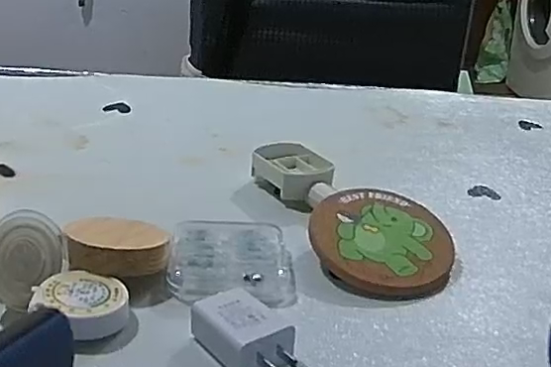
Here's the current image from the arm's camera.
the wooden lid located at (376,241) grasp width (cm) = 9.8
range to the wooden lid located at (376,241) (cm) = 48.0
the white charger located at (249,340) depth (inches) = 14.2
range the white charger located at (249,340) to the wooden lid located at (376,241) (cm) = 14.4
